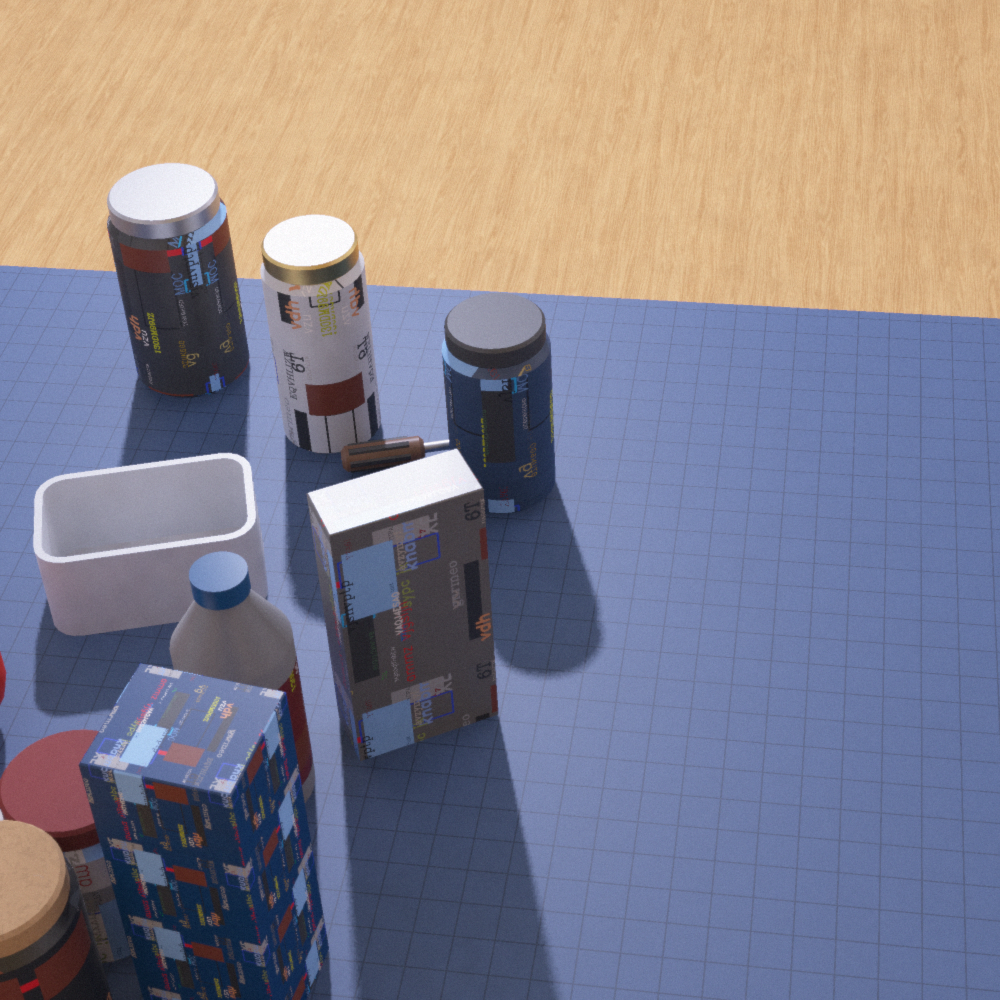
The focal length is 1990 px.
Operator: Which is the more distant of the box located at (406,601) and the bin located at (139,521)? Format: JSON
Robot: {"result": "bin"}
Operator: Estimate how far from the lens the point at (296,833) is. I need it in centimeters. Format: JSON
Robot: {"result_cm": 95}
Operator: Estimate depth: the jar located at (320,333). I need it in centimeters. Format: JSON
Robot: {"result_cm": 126}
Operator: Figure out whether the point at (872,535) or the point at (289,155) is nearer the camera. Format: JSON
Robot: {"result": "point at (872,535)"}
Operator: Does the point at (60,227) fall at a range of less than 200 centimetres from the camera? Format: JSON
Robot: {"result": false}
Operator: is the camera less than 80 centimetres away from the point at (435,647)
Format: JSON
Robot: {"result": false}
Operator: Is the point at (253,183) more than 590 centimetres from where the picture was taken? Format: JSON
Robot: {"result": false}
